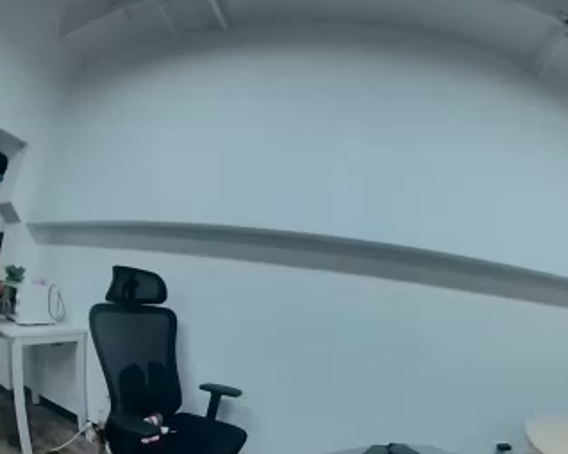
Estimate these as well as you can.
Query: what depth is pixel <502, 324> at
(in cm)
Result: Looks like 107.8 centimetres.
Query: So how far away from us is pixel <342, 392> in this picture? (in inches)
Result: It's about 49.2 inches away.
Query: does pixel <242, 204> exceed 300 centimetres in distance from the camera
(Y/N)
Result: N.
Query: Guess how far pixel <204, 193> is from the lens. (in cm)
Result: That's 167.1 centimetres.
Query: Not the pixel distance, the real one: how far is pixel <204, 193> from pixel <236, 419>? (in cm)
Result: approx 129.9 centimetres
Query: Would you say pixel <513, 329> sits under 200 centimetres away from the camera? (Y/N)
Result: Y.
